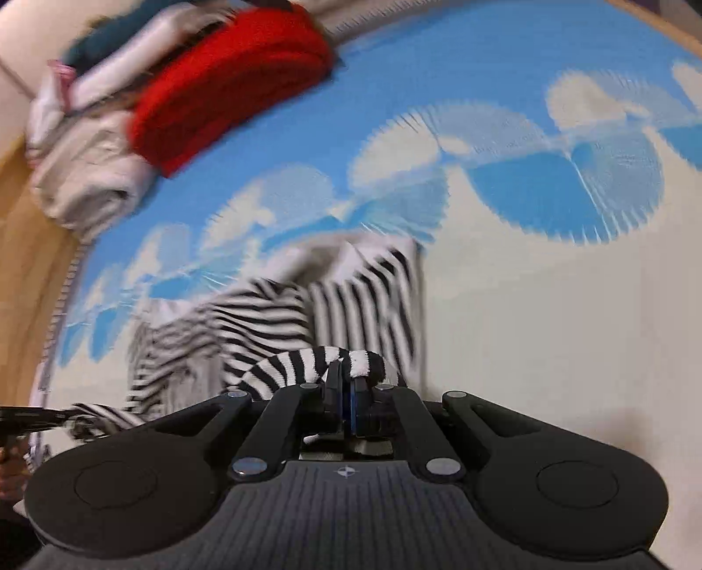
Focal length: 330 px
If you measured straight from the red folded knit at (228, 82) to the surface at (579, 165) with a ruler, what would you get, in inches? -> Estimated: 27.9 in.
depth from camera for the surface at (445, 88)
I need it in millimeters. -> That's 464 mm.
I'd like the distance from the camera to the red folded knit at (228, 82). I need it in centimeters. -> Approximately 59.8 cm.
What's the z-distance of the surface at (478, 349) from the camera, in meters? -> About 0.264 m.
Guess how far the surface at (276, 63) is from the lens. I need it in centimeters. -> The depth is 58.1 cm.
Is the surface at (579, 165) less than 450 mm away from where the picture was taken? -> Yes.
